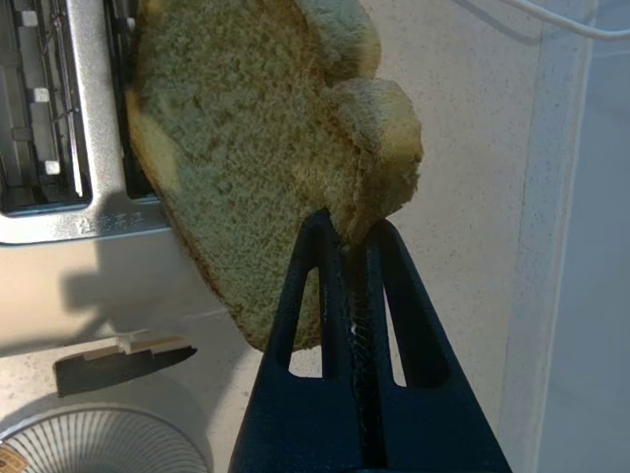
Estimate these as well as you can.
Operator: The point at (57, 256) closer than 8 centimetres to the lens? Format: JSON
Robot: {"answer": false}
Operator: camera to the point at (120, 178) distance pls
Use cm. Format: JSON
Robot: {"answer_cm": 18.6}
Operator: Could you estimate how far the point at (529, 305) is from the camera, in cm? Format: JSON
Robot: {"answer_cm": 54.9}
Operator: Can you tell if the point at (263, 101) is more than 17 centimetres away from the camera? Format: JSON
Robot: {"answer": false}
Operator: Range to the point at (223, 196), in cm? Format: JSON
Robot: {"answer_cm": 15.4}
